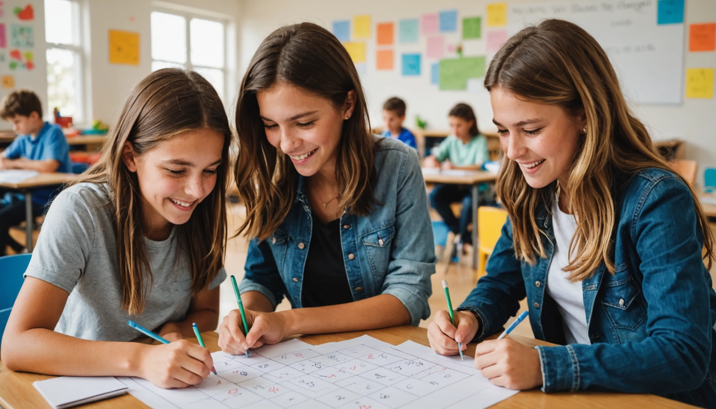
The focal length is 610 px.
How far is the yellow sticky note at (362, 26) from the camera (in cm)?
735.2
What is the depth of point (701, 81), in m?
5.297
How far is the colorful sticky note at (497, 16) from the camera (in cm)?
634.0
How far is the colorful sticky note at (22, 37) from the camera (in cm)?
584.8
